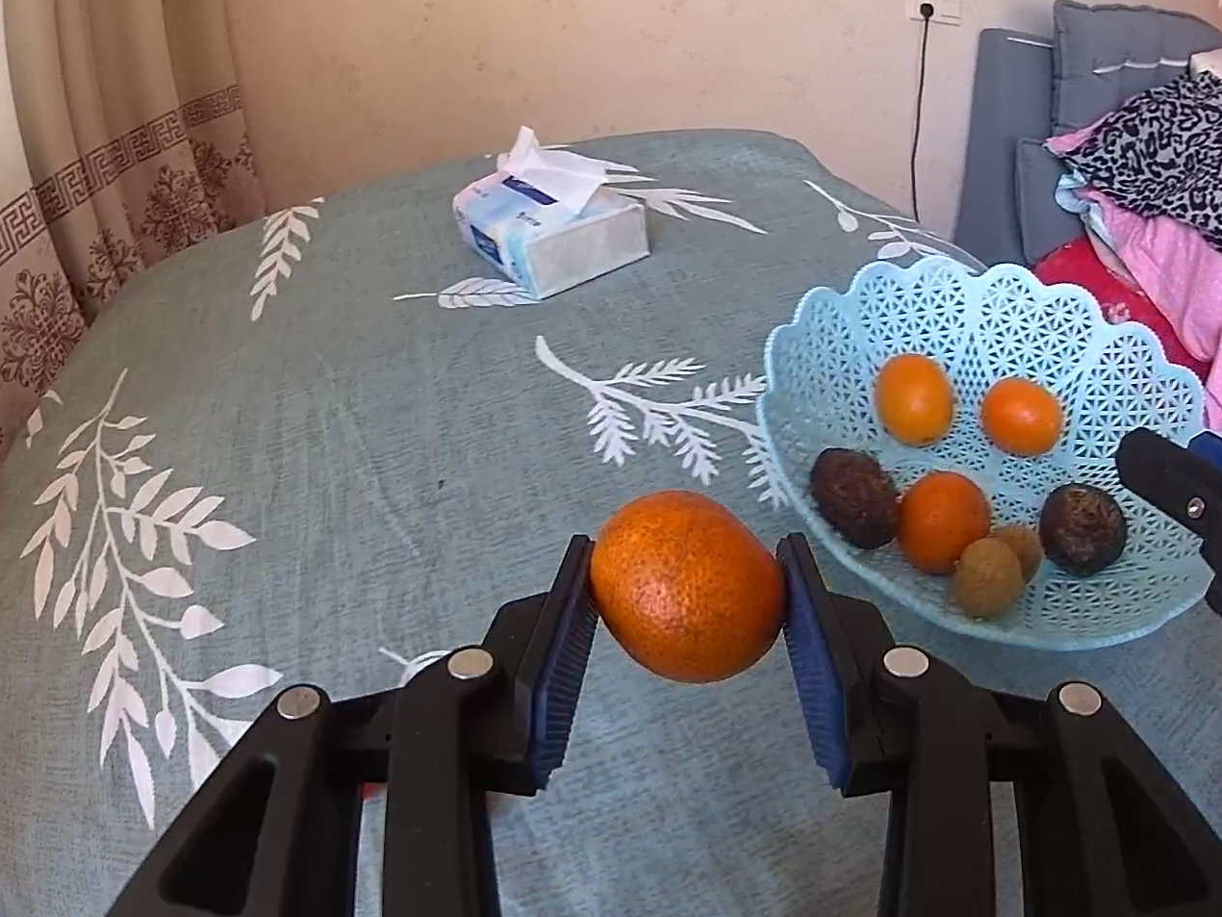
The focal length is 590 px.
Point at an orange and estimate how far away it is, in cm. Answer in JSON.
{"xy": [685, 587], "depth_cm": 9.6}
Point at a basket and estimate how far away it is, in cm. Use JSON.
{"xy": [990, 326], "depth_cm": 28.6}
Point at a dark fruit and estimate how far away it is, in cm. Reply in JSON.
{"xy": [1081, 526], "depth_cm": 19.3}
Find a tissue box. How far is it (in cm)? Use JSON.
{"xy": [525, 231], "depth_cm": 34.2}
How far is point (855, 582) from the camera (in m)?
0.214
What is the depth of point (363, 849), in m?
0.113
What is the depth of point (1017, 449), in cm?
24.2
